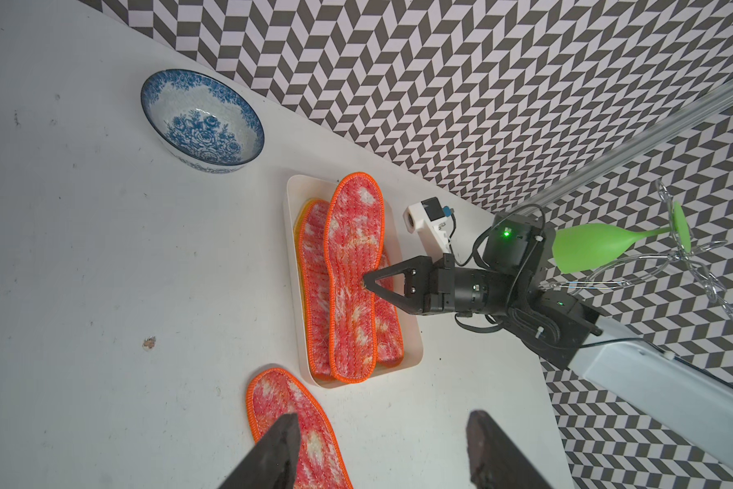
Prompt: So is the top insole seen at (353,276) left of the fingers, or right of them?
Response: left

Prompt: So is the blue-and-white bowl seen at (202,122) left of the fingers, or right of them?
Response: left

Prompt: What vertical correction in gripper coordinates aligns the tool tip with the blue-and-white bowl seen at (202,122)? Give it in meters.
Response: up: 0.074 meters

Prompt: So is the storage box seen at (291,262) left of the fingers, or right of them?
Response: left

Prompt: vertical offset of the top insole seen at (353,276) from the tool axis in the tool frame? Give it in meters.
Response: down: 0.097 meters

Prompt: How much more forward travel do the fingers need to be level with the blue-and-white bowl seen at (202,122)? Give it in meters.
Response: 0.346 meters

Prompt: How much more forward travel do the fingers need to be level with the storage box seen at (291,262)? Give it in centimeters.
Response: 27.3 centimeters

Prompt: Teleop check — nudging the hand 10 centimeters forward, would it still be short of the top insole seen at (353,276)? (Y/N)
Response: Y

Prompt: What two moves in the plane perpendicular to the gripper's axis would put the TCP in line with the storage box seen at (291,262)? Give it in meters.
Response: left: 0.101 meters / down: 0.089 meters

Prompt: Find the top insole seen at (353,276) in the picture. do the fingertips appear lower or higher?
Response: lower

